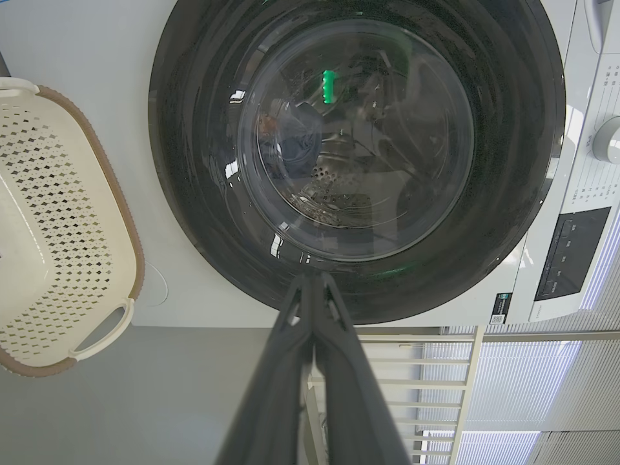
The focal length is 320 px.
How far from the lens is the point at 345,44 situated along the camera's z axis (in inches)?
13.42

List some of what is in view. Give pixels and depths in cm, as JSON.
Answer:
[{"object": "round knob", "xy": [619, 139], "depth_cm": 33.3}]

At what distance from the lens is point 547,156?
0.317 metres

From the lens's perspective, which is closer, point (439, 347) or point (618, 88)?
point (618, 88)

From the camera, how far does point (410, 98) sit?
1.196ft

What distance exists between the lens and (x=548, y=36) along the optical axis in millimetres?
271

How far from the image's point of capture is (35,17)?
1.141 ft

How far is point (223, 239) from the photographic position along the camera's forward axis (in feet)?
1.353

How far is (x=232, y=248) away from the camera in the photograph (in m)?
0.417

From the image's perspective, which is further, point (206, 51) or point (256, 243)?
point (256, 243)

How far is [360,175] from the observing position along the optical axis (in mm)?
418

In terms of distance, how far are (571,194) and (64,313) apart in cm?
65.2

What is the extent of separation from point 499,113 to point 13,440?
0.694 metres

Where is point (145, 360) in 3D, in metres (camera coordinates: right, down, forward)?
(-0.334, 0.260, 0.651)

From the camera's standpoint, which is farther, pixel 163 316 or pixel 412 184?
pixel 163 316

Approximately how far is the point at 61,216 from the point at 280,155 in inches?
12.24

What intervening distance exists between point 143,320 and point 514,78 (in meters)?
0.642

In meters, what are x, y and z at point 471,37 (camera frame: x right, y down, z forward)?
(0.159, -0.192, 0.297)
